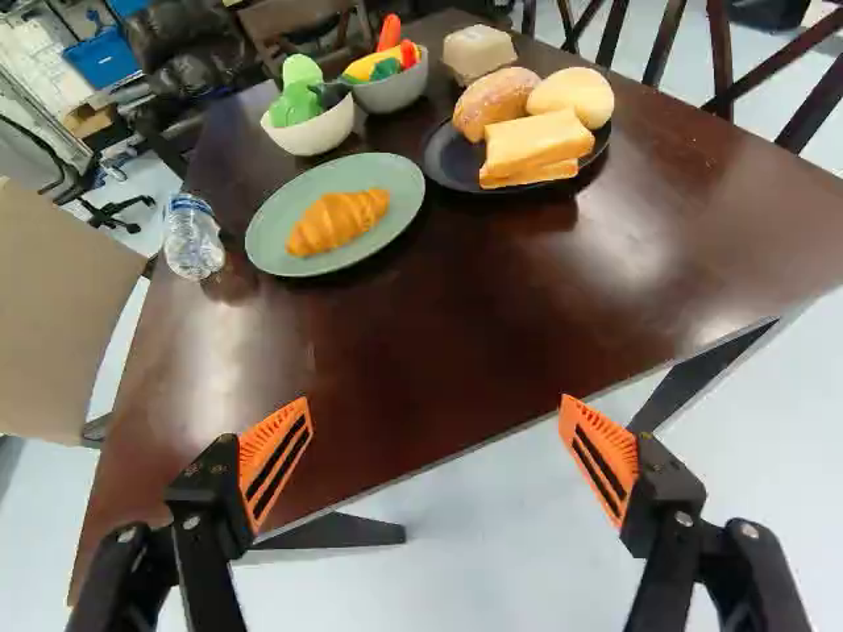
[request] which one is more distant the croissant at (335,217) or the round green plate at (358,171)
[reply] The round green plate.
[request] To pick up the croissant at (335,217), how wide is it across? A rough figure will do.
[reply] About 0.06 m.
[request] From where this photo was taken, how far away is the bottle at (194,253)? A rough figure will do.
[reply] About 0.40 m.
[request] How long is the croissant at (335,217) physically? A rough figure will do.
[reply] About 0.14 m.
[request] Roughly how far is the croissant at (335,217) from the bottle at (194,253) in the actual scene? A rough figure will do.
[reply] About 0.19 m.
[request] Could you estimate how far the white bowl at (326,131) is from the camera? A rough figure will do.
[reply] About 0.52 m.
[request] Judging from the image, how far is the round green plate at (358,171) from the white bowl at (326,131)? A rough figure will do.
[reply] About 0.12 m.
